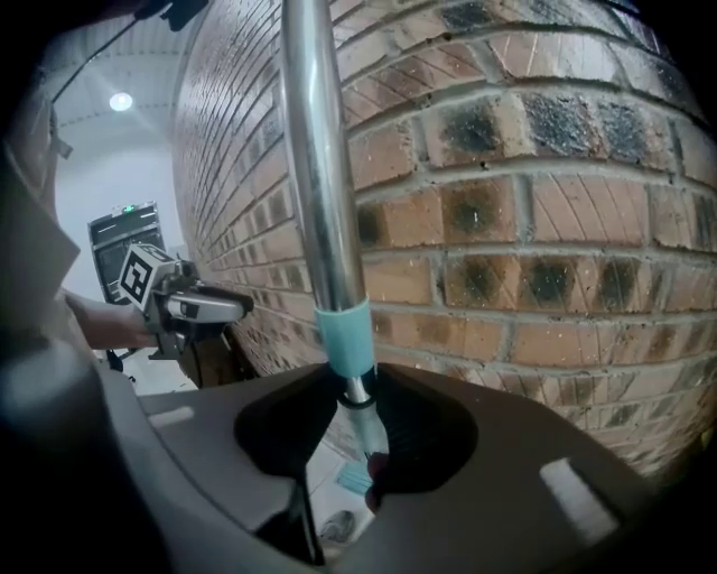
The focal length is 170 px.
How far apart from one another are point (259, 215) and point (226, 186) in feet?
0.702

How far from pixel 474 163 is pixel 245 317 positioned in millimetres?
835

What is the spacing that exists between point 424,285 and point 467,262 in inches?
1.78

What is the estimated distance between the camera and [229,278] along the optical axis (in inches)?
23.91

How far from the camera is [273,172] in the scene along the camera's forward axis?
0.220 meters

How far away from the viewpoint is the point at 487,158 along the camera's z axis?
89 mm

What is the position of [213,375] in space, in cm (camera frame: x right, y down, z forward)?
(-108.0, 68.6, 92.4)

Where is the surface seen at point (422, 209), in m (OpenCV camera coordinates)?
(0.053, -0.062, 0.132)

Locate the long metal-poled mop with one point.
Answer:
(319, 203)

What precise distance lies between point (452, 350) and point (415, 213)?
144 mm

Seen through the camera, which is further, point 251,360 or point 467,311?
point 251,360

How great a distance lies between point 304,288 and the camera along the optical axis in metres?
0.276

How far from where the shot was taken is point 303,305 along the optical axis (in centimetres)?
29.9

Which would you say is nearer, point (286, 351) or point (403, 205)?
point (403, 205)

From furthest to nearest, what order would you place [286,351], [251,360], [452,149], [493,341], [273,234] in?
[251,360], [286,351], [273,234], [493,341], [452,149]

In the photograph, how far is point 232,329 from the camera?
1.118 m

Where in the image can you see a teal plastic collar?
(344, 338)

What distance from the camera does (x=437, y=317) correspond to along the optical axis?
16.0 centimetres

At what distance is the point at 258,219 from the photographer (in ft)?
0.962
